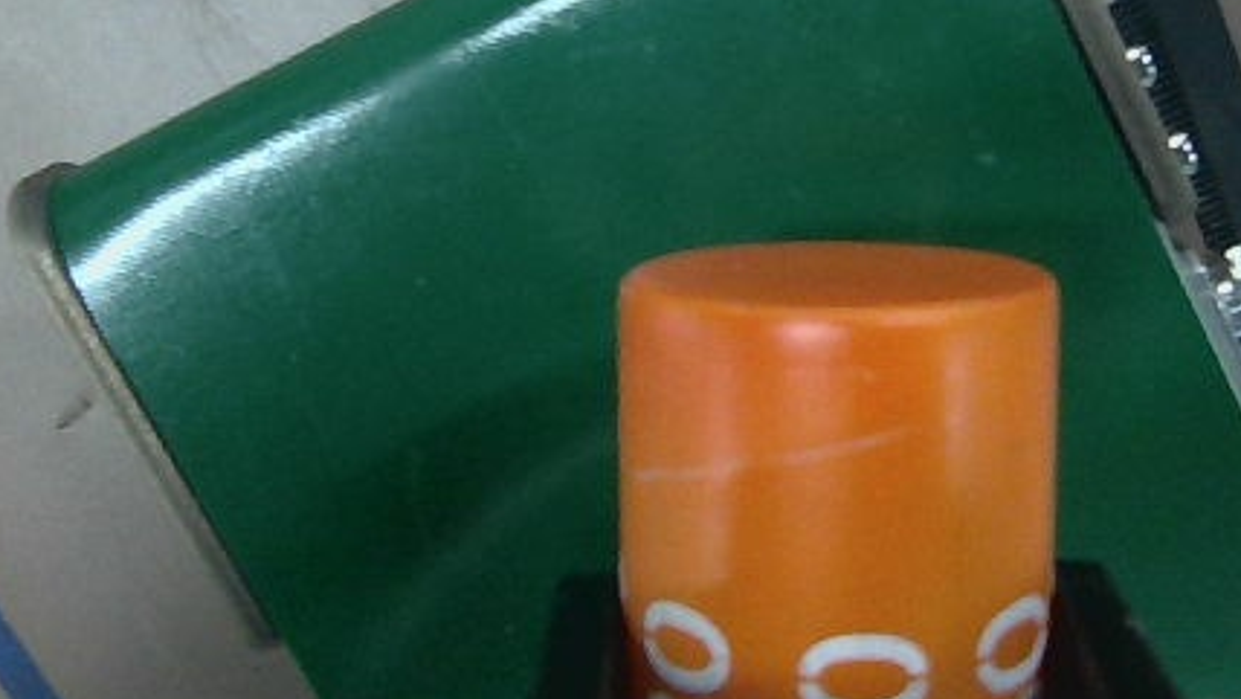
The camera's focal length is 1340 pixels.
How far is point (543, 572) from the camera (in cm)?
20.6
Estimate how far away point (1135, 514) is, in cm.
20.6
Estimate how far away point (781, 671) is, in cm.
13.2
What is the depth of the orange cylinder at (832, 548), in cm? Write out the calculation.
Real size: about 4.5 cm
Endpoints: (621, 548), (1051, 548)
Size in pixels = 1051 - 621 = 430 px
Depth = focal length * real size / size in pixels = 1340 * 4.5 / 430 = 14.0 cm
